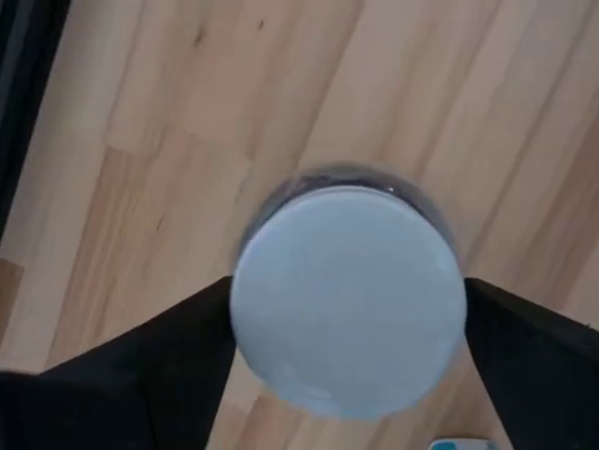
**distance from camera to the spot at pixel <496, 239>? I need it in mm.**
The depth is 189 mm.

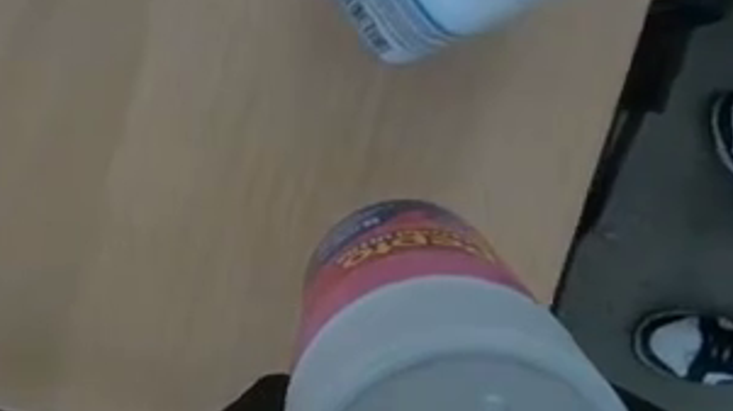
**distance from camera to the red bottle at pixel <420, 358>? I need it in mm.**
The depth is 77 mm.

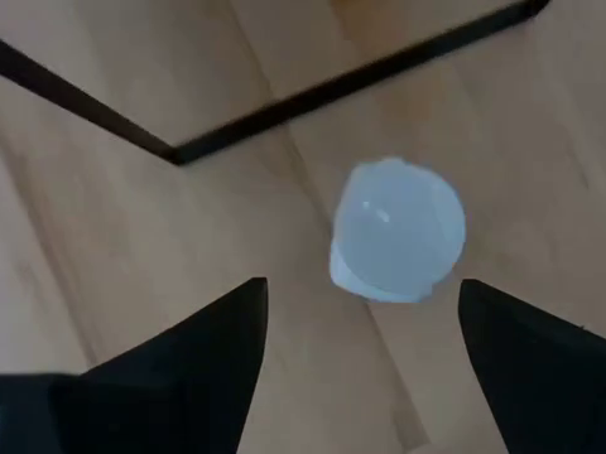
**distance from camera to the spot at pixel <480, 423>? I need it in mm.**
The depth is 199 mm.

